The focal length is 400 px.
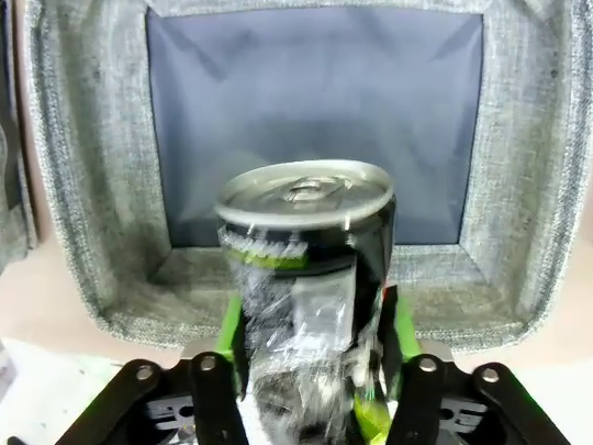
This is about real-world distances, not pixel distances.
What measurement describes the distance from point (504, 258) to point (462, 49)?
0.14 m

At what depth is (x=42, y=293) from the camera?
0.32m

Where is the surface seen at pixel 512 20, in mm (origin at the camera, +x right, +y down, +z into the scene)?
(128, -119, 190)

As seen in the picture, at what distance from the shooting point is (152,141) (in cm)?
24.5

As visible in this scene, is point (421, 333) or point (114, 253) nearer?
point (421, 333)

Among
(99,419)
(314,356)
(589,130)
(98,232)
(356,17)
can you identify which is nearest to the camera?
(99,419)

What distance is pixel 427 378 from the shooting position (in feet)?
0.32

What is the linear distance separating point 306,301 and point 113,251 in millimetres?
188

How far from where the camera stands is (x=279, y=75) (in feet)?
0.74

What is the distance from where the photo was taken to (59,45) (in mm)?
172

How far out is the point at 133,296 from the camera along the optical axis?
0.839 ft

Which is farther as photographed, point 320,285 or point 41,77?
point 41,77

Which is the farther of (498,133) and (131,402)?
(498,133)

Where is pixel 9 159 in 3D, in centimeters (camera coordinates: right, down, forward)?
(-21.3, -4.5, 24.0)

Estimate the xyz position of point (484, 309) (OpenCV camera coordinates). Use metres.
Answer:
(0.124, 0.058, 0.241)

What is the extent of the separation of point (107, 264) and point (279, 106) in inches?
5.82

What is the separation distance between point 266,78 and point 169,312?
16.1 cm

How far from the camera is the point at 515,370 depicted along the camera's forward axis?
319 millimetres

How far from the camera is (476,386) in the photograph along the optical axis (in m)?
0.09

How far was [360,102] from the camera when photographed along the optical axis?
230mm

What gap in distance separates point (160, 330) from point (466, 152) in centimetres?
22.1

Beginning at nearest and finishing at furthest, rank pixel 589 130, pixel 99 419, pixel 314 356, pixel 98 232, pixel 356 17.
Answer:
pixel 99 419 < pixel 314 356 < pixel 589 130 < pixel 356 17 < pixel 98 232

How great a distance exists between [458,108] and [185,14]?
6.91 inches
